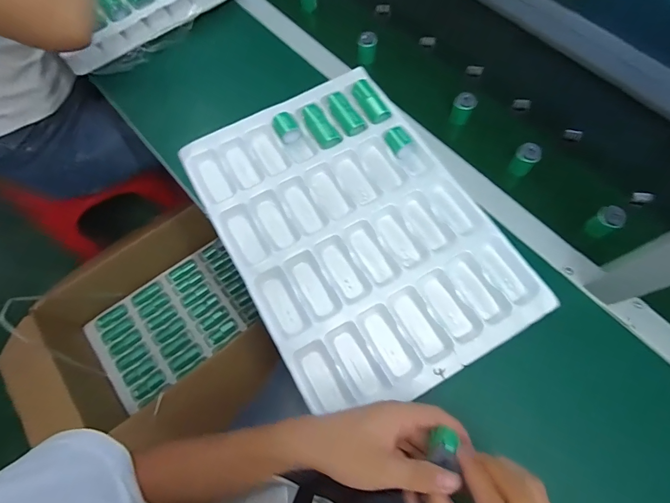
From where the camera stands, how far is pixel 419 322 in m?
0.452

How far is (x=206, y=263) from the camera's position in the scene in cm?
102.9

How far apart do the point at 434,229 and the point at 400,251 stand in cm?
5.9

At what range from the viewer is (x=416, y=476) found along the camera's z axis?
29.3 cm

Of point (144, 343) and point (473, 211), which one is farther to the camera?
point (144, 343)

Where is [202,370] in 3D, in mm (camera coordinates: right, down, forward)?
(-278, 248, 756)

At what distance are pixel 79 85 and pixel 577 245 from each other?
918 mm

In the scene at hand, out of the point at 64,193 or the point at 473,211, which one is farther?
the point at 64,193

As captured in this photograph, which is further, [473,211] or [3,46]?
[3,46]

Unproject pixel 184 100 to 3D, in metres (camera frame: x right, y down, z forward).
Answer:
(-0.293, -0.294, 0.702)

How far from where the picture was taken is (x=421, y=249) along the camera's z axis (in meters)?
0.486

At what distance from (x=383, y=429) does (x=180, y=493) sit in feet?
0.673

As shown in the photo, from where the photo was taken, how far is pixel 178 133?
2.371ft

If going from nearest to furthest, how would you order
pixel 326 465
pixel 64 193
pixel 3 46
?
1. pixel 326 465
2. pixel 3 46
3. pixel 64 193

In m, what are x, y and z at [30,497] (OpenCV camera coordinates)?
(-0.219, 0.177, 0.260)

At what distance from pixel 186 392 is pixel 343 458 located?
0.547 metres

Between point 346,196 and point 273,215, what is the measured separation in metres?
0.106

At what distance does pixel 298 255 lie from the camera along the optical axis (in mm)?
478

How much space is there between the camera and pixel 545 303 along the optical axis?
1.422ft

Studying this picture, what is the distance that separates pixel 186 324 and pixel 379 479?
79.8 cm

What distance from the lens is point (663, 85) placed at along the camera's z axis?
0.558 meters

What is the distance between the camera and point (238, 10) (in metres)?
0.675

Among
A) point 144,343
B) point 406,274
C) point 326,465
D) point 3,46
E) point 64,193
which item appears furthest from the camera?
point 144,343
